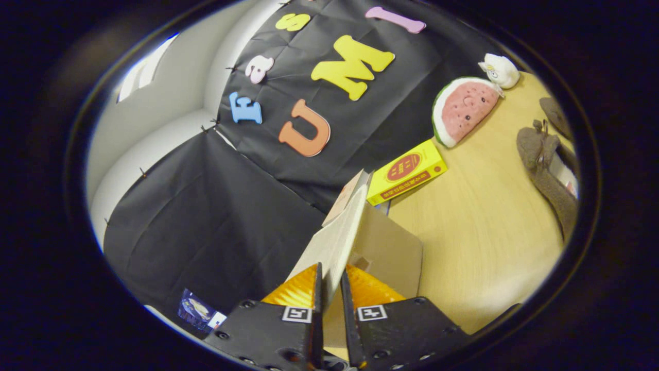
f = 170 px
Operator: What depth does the camera see pixel [450, 186] at in centimeters? Tell me briefly.
Robot: Looks like 32.3 centimeters.
Operator: Find a black cloth wall. Give the pixel, then the depth in centimeters. Not visible? Then just say absent.
Robot: [216, 216], 82.4 centimeters
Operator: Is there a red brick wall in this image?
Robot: no
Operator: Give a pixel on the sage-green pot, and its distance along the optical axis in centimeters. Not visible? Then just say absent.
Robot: absent
